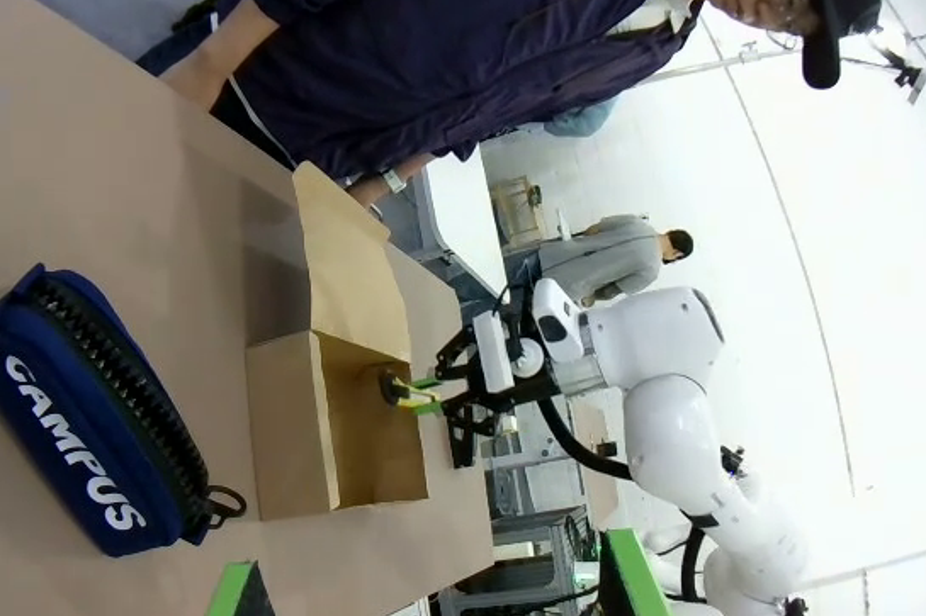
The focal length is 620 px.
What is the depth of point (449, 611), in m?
2.897
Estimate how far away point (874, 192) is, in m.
3.434
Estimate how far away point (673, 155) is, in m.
4.152
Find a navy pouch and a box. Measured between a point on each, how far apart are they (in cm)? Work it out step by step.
Navy pouch: at (60, 367), depth ~ 31.5 cm
Box: at (321, 399), depth ~ 59.3 cm
Offset across the image ~ 11.5 cm
Depth offset = 59.3 - 31.5 = 27.8 cm
Total distance = sqrt(offset across the image**2 + depth offset**2) = sqrt(11.5**2 + 27.8**2) = 30.1 cm
